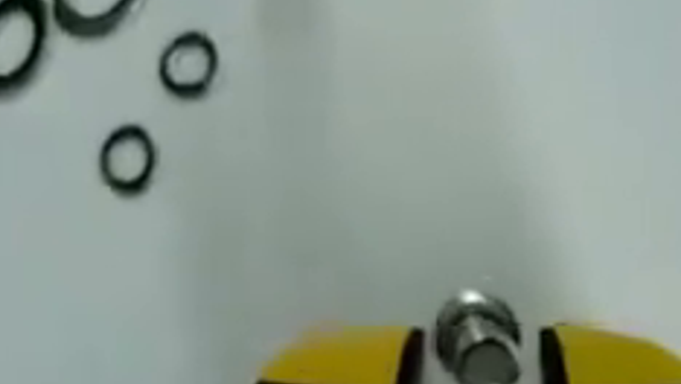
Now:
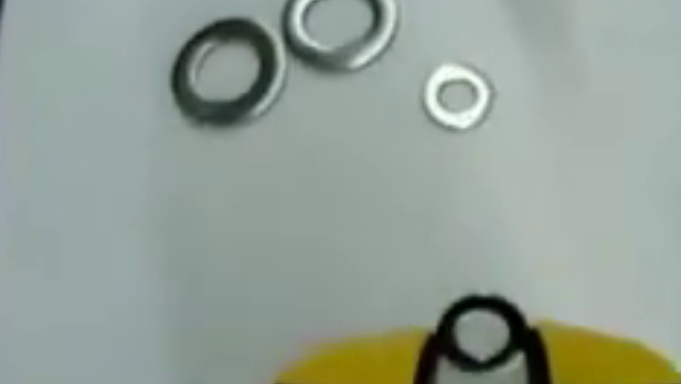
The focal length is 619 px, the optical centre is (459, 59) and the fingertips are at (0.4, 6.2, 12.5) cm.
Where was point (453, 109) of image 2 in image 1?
[189, 74]
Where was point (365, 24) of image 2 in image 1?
out of view
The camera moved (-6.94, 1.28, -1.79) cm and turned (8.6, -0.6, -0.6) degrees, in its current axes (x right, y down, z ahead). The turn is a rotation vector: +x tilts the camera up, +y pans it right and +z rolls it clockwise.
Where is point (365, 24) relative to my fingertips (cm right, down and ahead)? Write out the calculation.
Same point in image 1: out of view, so can't triangulate
Depth by eye ≈ 18.6 cm
Right of the camera = (x − centre x) × depth / focal length = (365 − 459) × 18.6 / 619 = -2.8 cm
Down from the camera = (y − centre y) × depth / focal length = (24 − 59) × 18.6 / 619 = -1.1 cm
Offset = (right, down, depth) − fingertips = (-2.8, -1.1, 18.6) − (0.4, 6.2, 12.5) = (-3.2, -7.3, 6.1) cm
Between the fingers? no
